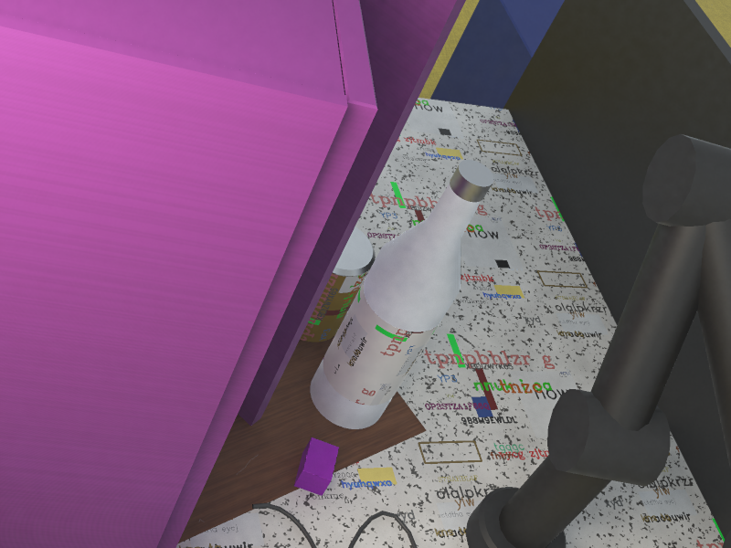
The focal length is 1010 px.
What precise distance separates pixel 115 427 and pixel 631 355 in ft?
1.301

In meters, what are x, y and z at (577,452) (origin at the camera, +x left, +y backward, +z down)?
(-0.163, -0.782, 0.138)

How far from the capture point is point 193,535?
0.832 metres

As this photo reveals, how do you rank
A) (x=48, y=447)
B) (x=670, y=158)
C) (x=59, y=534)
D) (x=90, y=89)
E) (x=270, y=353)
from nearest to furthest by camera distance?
(x=90, y=89)
(x=48, y=447)
(x=59, y=534)
(x=670, y=158)
(x=270, y=353)

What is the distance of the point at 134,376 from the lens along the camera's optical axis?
54.2cm

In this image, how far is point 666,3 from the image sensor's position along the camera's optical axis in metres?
1.154

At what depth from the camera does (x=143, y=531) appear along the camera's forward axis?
664 millimetres

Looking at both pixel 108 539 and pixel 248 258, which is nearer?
pixel 248 258

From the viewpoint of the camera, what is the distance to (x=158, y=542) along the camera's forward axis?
67.6 centimetres

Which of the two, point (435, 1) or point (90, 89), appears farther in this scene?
point (435, 1)

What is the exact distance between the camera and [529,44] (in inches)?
95.47

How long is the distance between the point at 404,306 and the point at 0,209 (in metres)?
0.444

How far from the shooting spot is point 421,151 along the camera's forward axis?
1.305 metres

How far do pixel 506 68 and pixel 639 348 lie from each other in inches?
71.54

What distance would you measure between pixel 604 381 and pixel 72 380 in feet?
1.390

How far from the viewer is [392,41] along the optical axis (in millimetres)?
651

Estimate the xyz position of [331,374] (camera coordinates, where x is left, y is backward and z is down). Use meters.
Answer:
(0.032, -0.933, 0.093)
